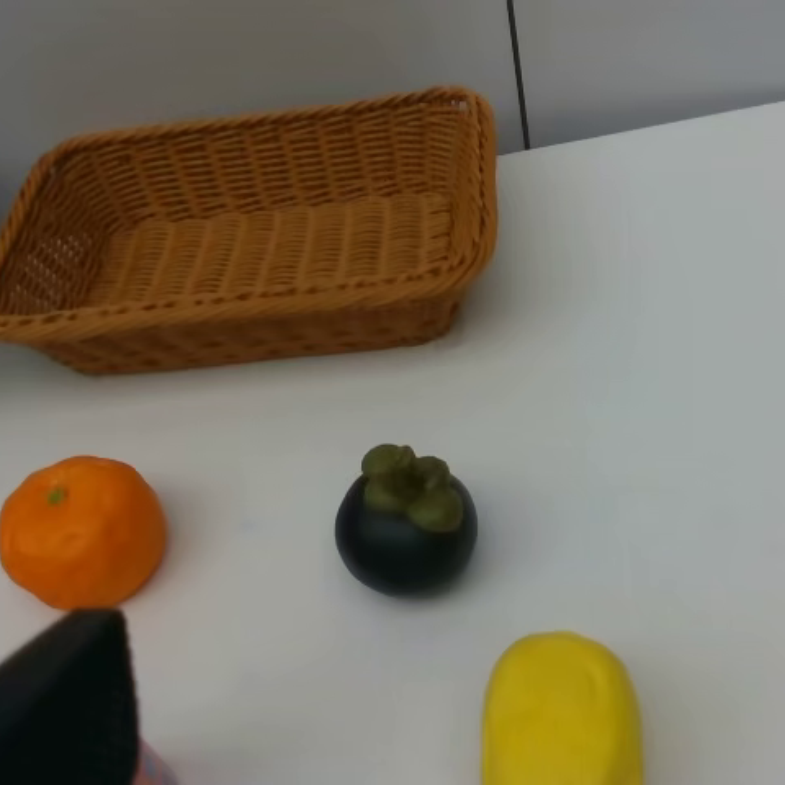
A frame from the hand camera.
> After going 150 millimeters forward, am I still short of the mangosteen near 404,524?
yes
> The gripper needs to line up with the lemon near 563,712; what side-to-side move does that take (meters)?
0.039 meters right
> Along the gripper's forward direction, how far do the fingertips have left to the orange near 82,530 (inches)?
about 11.4 inches
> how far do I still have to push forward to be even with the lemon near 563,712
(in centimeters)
about 16.7 centimeters
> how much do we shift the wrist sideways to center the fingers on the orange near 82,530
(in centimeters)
15.6 centimeters left
